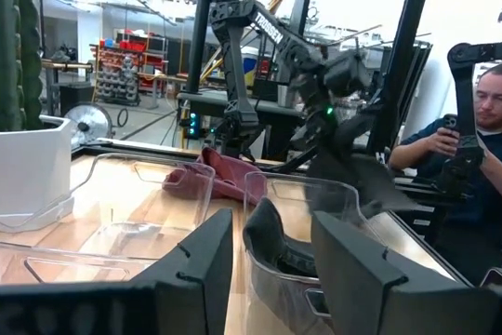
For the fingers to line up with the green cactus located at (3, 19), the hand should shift 30 cm left.
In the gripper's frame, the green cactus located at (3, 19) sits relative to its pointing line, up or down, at 10 cm up.
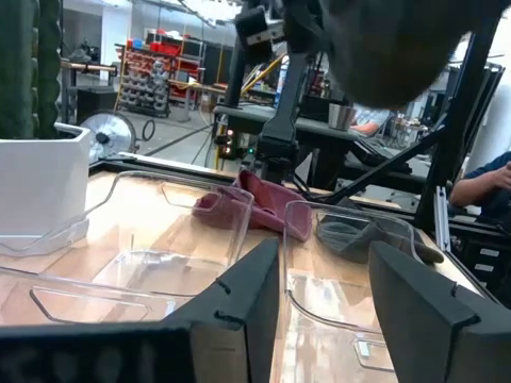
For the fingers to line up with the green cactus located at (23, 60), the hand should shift 30 cm left.
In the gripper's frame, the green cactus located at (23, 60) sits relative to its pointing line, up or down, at 7 cm up.
